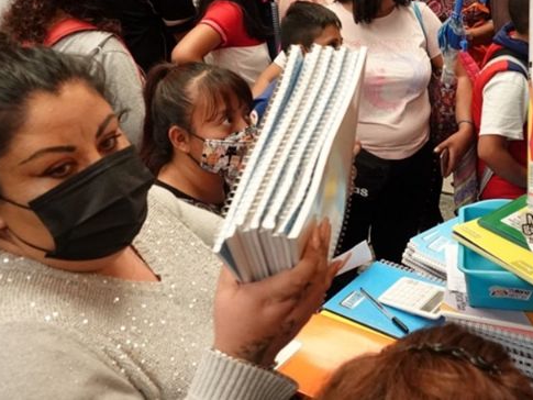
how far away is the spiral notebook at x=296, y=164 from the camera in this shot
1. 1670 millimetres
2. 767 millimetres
2
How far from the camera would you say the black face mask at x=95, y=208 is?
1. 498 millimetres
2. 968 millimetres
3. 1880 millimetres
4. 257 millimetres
2
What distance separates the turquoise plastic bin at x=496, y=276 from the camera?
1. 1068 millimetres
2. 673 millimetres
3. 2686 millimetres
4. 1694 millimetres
1
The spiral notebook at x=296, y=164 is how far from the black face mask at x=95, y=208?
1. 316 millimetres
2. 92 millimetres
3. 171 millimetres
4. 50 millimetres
1
